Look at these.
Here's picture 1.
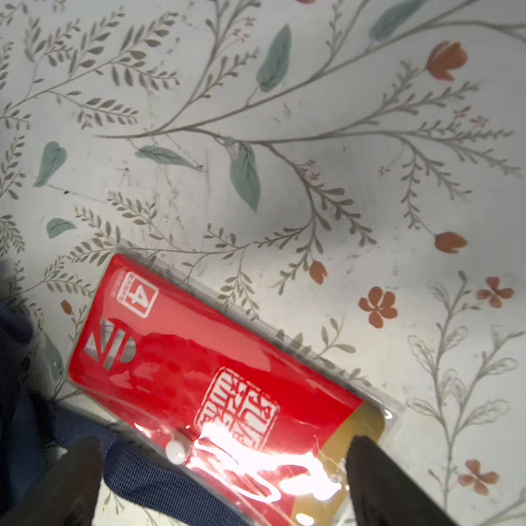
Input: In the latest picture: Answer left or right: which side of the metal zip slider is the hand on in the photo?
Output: Right
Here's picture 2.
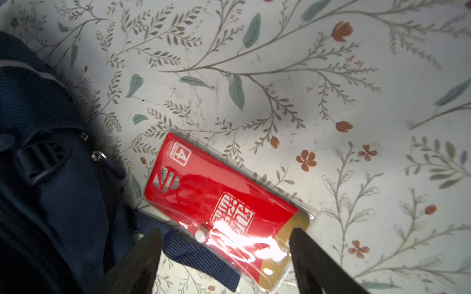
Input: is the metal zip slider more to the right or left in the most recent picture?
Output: Left
